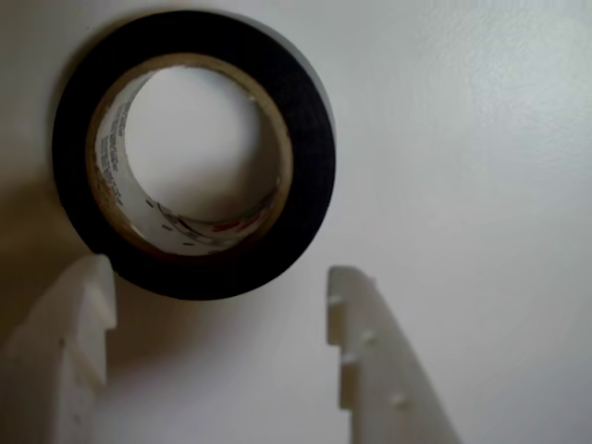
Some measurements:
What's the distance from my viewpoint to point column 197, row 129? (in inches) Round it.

5 inches from the camera.

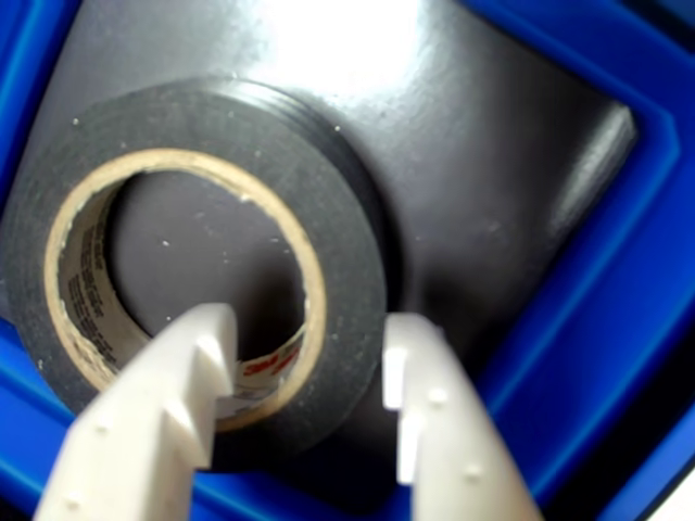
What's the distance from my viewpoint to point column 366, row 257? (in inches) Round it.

4 inches from the camera.

